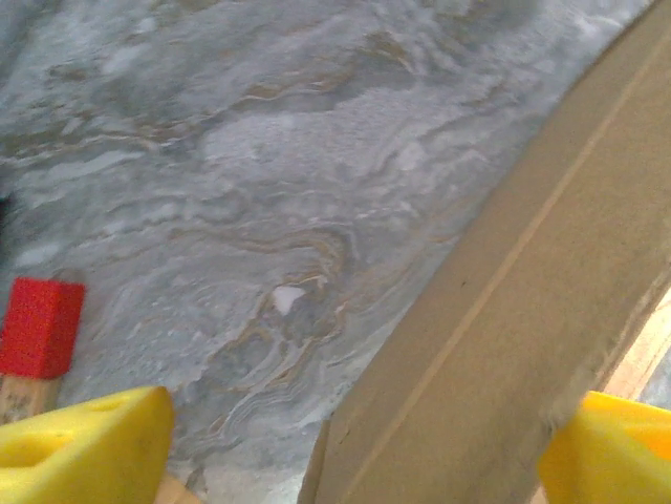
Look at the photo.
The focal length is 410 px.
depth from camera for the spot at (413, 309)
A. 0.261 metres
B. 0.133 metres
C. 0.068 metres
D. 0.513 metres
A. 0.261 metres
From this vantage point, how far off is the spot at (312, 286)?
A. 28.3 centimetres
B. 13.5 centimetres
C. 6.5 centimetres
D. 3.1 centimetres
A. 28.3 centimetres
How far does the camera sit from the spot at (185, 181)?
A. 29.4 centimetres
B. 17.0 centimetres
A. 29.4 centimetres
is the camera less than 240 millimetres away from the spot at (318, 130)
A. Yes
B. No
B. No
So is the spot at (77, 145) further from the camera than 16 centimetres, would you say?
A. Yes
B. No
A. Yes
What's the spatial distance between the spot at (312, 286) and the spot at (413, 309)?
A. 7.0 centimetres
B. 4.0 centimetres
A. 7.0 centimetres
